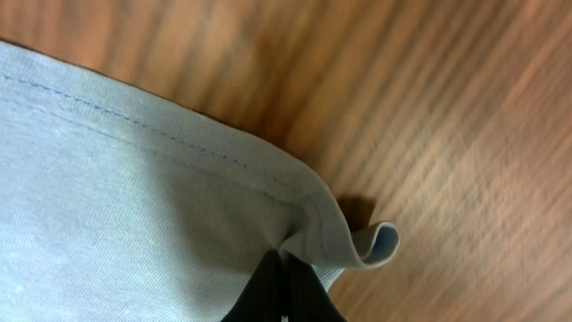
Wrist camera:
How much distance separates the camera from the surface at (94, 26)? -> 0.075 m
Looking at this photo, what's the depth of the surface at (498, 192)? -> 0.088 m
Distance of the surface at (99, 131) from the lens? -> 0.085 m
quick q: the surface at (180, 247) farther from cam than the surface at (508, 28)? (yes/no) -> Yes
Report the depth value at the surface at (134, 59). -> 0.078 m
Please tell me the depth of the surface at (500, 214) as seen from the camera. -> 0.090 m
